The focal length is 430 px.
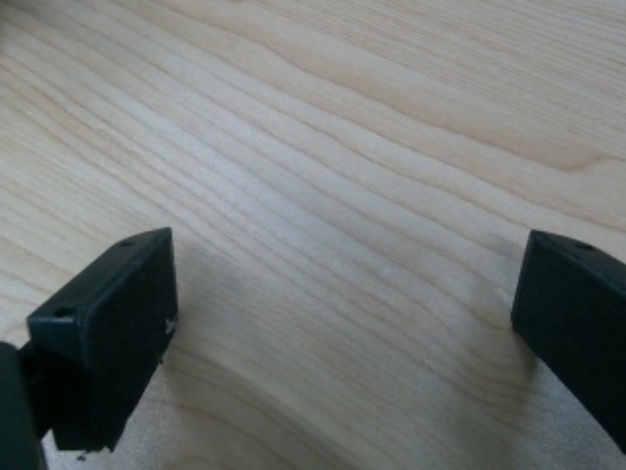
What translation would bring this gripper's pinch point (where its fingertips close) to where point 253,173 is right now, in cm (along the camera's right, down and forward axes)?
(-2.3, -2.4, 1.0)

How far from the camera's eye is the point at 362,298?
10.7cm

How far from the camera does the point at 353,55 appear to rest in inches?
5.68

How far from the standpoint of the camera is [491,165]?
124 mm

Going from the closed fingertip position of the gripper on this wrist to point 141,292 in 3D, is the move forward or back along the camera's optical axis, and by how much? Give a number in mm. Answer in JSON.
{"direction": "back", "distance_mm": 38}

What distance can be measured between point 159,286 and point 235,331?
0.03 metres

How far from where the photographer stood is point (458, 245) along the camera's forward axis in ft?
0.37

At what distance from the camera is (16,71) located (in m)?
0.14

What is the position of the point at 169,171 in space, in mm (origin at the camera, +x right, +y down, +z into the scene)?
(-42, -19, 123)

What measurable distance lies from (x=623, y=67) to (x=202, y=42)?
14.2 cm

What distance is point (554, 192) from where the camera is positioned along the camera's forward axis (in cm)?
12.0

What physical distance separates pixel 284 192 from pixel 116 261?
56 millimetres

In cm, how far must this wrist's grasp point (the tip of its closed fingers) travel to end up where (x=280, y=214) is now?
2.0

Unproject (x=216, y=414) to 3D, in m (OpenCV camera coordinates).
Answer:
(-0.022, 0.040, 0.095)

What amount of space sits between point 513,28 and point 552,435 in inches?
5.18

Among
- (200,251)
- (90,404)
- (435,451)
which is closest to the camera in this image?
(90,404)

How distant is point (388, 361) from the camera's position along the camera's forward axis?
3.93 inches

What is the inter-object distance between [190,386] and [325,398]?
0.03 metres

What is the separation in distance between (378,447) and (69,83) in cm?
14.3

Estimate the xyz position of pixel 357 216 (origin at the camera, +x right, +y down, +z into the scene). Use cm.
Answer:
(1.2, -0.5, 11.7)

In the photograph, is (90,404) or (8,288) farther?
(8,288)

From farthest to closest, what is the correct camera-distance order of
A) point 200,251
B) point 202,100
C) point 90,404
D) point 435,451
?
point 202,100, point 200,251, point 435,451, point 90,404

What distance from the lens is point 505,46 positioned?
14.7cm

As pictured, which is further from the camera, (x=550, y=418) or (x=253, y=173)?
(x=253, y=173)

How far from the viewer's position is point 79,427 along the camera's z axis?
62mm

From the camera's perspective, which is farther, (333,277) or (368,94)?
(368,94)

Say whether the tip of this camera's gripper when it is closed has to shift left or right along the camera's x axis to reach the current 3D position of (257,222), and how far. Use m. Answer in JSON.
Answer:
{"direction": "left", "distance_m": 0.021}
